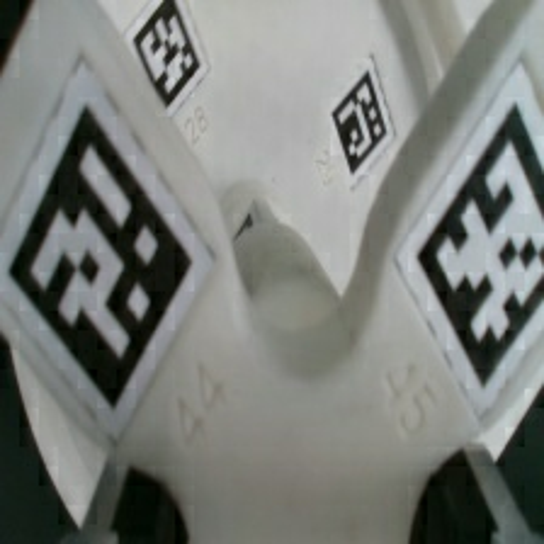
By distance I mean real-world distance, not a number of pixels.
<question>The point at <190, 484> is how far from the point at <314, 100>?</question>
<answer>134mm</answer>
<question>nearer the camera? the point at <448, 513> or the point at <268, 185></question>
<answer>the point at <448, 513></answer>
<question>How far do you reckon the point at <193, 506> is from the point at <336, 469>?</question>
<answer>24mm</answer>
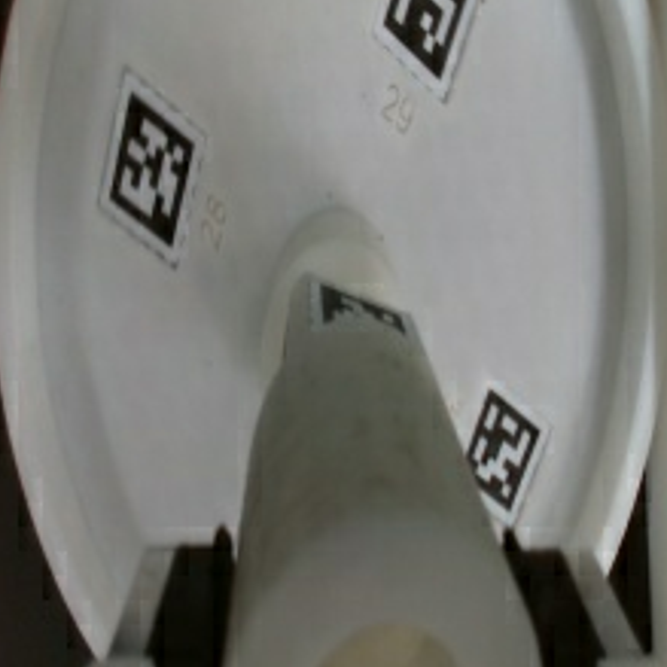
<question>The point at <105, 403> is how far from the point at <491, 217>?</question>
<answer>132mm</answer>
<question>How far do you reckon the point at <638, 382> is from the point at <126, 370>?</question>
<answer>167mm</answer>
